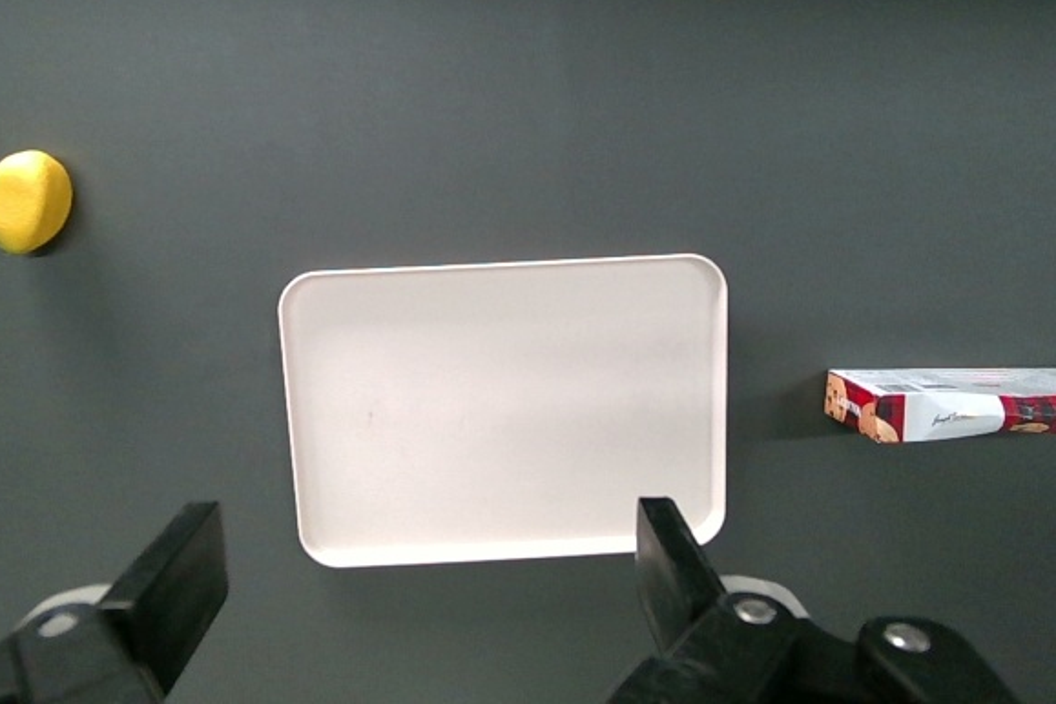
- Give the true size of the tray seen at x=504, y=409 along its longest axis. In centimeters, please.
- 37.1 cm
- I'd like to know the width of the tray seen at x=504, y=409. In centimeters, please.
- 26.1 cm
